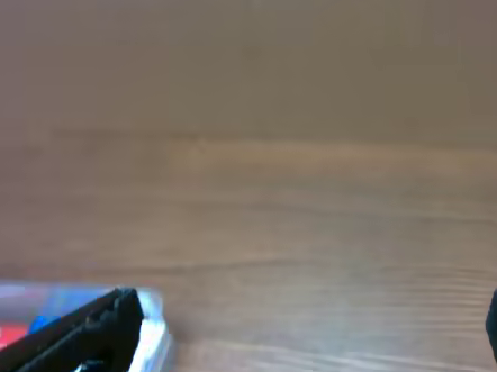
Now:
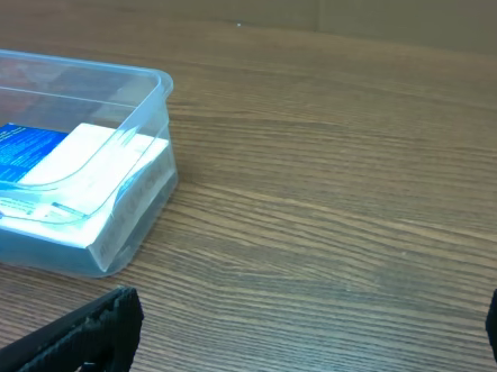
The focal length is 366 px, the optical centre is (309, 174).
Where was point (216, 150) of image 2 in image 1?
[200, 303]
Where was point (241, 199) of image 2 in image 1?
[224, 352]
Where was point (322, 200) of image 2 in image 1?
[283, 341]
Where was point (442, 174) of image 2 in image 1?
[372, 296]
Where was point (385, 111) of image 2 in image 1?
[327, 233]
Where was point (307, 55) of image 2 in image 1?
[261, 173]
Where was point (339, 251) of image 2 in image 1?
out of view
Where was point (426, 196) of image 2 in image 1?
[360, 322]
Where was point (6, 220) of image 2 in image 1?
out of view
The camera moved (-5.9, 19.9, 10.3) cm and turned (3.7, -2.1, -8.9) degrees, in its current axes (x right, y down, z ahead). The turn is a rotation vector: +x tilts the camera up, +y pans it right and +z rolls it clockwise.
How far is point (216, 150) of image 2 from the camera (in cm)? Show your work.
In image 1: (200, 303)
Lens distortion: small
Corrected for the turn = (200, 303) rotated by (-3.7, 2.1, 8.9) degrees = (191, 311)
Parallax in y = 311 - 150 = 161 px
Pixels from centre = 311 - 174 = 137 px
Depth = (focal length * move down - pixels from centre * move ahead) / parallax = (366 * 19.9 - 137 * 10.3) / 161 = (7283.4 - 1411.1) / 161 = 5872.3 / 161 = 36.5 cm
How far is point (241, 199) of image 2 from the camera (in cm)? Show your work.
In image 1: (224, 352)
Lens distortion: small
Corrected for the turn = (224, 352) rotated by (-3.7, 2.1, 8.9) degrees = (207, 365)
Parallax in y = 365 - 199 = 166 px
Pixels from centre = 365 - 174 = 191 px
Depth = (focal length * move down - pixels from centre * move ahead) / parallax = (366 * 19.9 - 191 * 10.3) / 166 = (7283.4 - 1967.3) / 166 = 5316.1 / 166 = 32.0 cm
